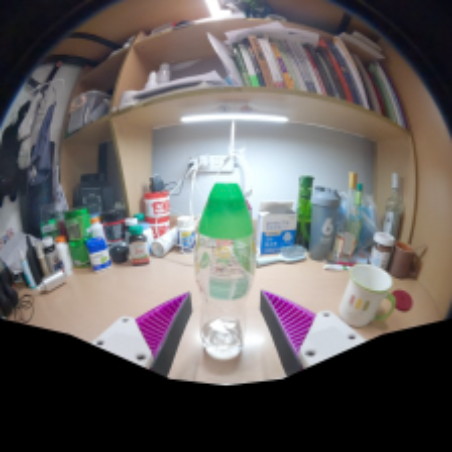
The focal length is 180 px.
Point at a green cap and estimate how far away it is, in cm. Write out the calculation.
Location: (224, 214)
Opposite edges: (226, 184), (226, 239)
Size in pixels = 239 - 184 = 55 px
Actual size ≈ 4.9 cm
Depth = focal length · actual size / size in pixels = 180 · 4.9 / 55 = 16.0 cm
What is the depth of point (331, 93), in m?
0.31
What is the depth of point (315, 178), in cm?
69.1
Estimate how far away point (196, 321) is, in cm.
27.0
